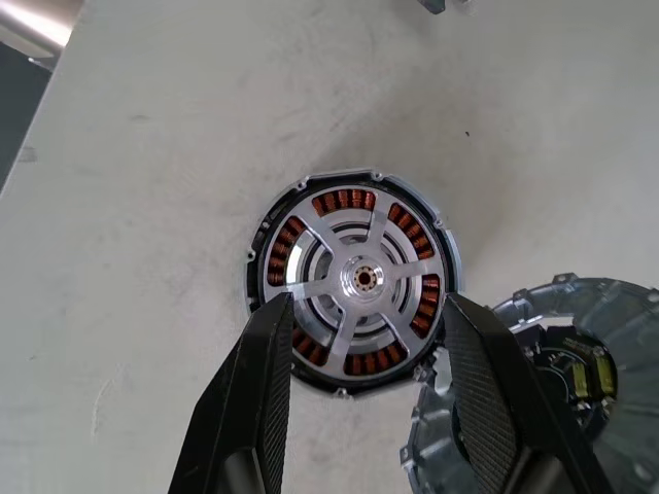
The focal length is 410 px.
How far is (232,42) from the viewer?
20.0cm

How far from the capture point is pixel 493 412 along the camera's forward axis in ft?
0.23

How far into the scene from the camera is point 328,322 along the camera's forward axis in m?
0.14

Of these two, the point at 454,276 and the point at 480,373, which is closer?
the point at 480,373

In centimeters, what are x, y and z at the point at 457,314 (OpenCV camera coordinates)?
(3.0, 1.5, 9.2)

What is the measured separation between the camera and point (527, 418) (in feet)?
0.21

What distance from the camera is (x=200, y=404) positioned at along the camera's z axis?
6.6 centimetres

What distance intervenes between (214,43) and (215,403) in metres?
0.18

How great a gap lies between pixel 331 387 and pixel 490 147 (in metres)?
0.16

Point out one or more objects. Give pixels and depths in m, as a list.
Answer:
- lid (609, 310): 0.105 m
- spoked rotor (363, 276): 0.147 m
- motor housing (277, 256): 0.147 m

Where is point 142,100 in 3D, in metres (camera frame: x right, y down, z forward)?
(-0.085, -0.067, 0.186)

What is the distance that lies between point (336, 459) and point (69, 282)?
14.2cm

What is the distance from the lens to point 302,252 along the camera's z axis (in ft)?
0.48

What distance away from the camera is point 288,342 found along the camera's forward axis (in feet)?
0.29

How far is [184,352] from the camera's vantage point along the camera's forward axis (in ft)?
0.58

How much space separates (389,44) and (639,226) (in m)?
0.19

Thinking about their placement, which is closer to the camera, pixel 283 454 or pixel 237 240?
pixel 283 454

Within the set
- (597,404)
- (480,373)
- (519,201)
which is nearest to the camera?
(480,373)
